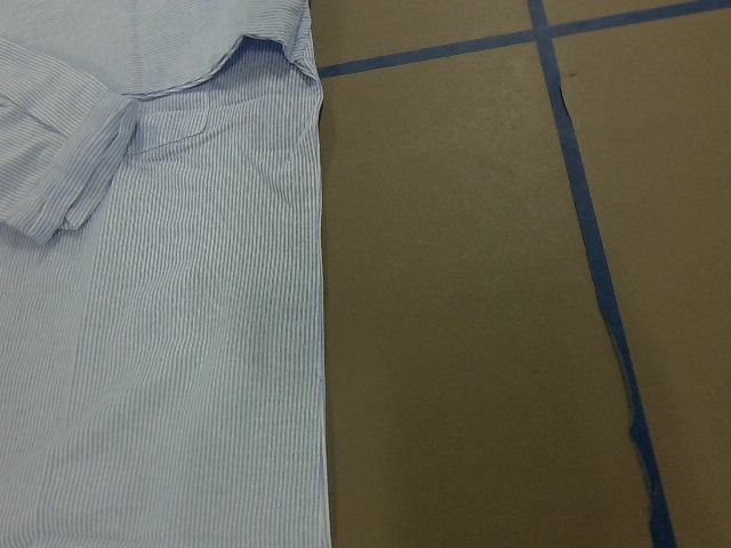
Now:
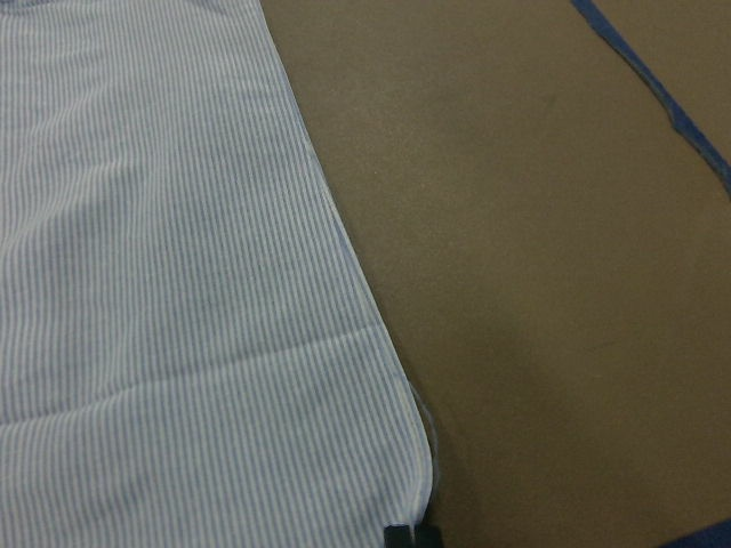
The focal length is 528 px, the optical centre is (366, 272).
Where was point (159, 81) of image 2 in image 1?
[226, 270]
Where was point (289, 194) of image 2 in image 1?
[296, 409]
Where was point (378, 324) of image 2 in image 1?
out of view
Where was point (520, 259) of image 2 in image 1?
[450, 521]
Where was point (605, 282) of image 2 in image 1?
out of view
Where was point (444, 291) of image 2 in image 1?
[385, 531]
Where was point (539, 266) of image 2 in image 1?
[462, 532]
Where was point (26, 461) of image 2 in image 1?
out of view
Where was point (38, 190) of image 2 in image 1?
[129, 353]
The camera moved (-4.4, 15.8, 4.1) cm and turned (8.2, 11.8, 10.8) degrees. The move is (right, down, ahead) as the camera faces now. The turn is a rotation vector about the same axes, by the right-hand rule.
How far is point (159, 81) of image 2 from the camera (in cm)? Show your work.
Same point in image 1: (226, 270)
Lens distortion: small
With the camera's turn undone = (226, 270) rotated by (-8.2, -11.8, -10.8) degrees = (108, 389)
Parallax in y = 389 - 81 = 308 px
Pixels from centre = 389 - 272 = 117 px
Depth = (focal length * move down - pixels from centre * move ahead) / parallax = (528 * 15.8 - 117 * 4.1) / 308 = (8342.4 - 479.7) / 308 = 7862.7 / 308 = 25.5 cm
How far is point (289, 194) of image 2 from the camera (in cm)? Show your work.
Same point in image 1: (296, 409)
Lens distortion: small
With the camera's turn undone = (296, 409) rotated by (-8.2, -11.8, -10.8) degrees = (212, 525)
Parallax in y = 525 - 194 = 331 px
Pixels from centre = 525 - 272 = 253 px
Depth = (focal length * move down - pixels from centre * move ahead) / parallax = (528 * 15.8 - 253 * 4.1) / 331 = (8342.4 - 1037.3) / 331 = 7305.1 / 331 = 22.1 cm
